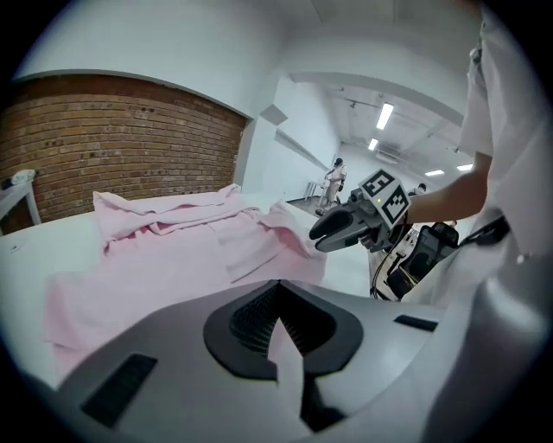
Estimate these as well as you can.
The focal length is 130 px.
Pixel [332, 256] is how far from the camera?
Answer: approximately 13.1 in
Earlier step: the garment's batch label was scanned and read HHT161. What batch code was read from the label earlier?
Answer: HHT161
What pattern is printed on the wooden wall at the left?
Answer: The wall is brick, not wood.
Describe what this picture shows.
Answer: A fisheye view from a gripper shows pink fabric spread on a white table, with another gripper held by a person at the right and a brick wall behind.
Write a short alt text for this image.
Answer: Gripper's view of a pink garment laid out on a table in a bright room.
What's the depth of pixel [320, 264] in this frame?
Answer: approximately 10.4 in
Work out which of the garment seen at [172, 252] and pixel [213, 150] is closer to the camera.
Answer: the garment seen at [172, 252]
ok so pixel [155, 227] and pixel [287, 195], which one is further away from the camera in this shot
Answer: pixel [287, 195]
